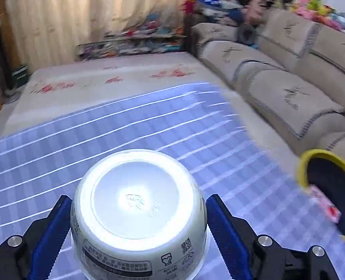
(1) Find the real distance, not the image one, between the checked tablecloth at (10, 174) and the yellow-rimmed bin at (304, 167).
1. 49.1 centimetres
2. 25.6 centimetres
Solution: 1
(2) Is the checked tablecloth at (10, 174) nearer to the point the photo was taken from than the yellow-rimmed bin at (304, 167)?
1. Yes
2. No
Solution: 1
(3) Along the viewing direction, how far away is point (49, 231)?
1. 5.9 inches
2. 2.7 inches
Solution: 2
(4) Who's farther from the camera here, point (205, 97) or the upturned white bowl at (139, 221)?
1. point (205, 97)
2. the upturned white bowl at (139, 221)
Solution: 1
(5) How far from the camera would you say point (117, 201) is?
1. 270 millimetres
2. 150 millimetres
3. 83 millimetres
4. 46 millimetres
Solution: 3
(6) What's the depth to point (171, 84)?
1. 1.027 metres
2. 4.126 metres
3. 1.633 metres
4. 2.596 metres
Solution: 3
